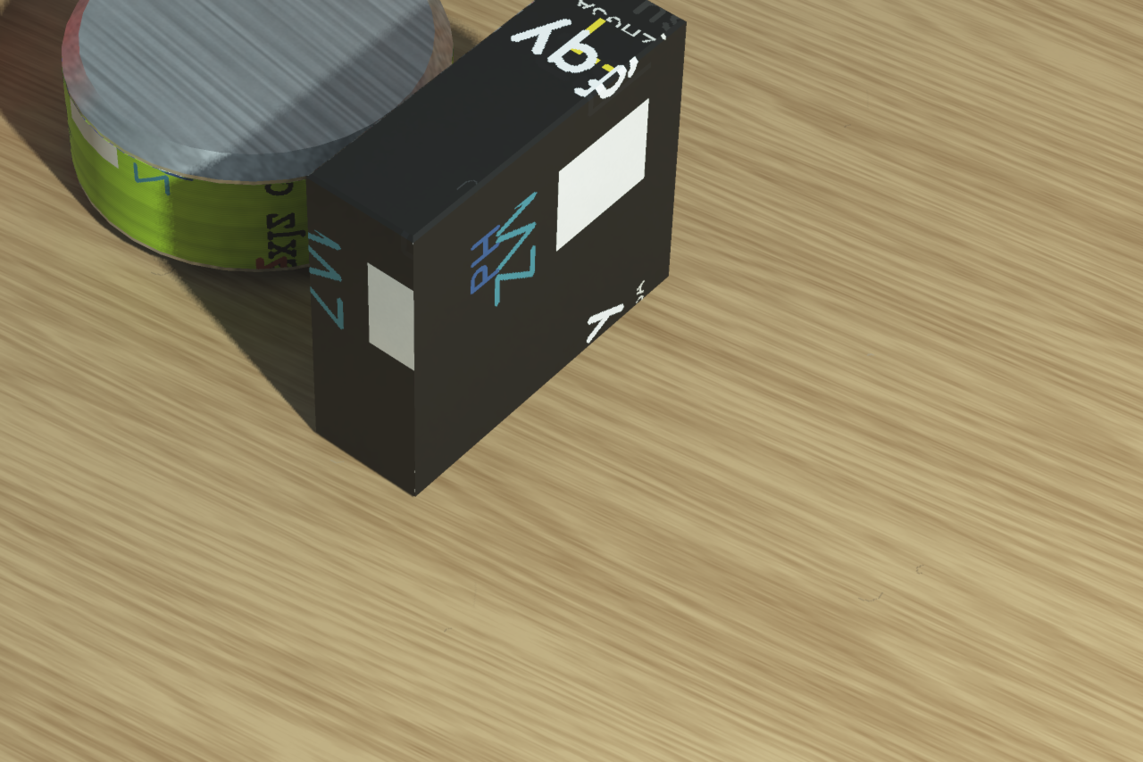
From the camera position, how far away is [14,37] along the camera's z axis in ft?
2.562

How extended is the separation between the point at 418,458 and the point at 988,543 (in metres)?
0.117

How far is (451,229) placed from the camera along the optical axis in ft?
2.112

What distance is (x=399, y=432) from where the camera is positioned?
677 mm

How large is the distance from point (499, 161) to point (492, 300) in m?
0.035

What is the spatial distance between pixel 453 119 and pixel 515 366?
62 millimetres

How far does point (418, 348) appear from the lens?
0.657 meters

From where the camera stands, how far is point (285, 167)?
70.7 cm

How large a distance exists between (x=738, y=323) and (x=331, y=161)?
116 millimetres

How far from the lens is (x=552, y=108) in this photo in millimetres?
660

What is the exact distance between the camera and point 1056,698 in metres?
0.659

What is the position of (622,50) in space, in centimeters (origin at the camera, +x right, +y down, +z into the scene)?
(1.0, -6.6, 67.2)

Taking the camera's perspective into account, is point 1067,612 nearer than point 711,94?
Yes

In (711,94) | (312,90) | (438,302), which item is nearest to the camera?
(438,302)

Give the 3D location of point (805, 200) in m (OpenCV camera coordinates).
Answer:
(0.052, -0.040, 0.752)

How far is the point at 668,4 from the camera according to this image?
2.610ft

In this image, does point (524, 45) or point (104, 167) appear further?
point (104, 167)

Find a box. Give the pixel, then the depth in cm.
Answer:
[492, 229], 65.7 cm
